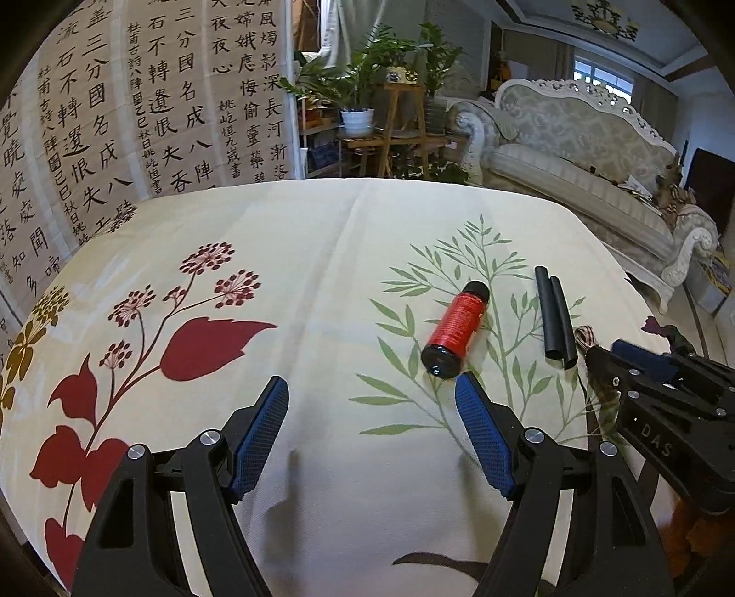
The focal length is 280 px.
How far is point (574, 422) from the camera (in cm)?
12.4
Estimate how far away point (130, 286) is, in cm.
20.4
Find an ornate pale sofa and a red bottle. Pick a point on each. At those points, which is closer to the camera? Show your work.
Ornate pale sofa: at (573, 151), depth ≈ 139.2 cm
Red bottle: at (455, 330), depth ≈ 14.7 cm
Comparison: 14.7 < 139.2
Closer: red bottle
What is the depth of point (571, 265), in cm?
23.1
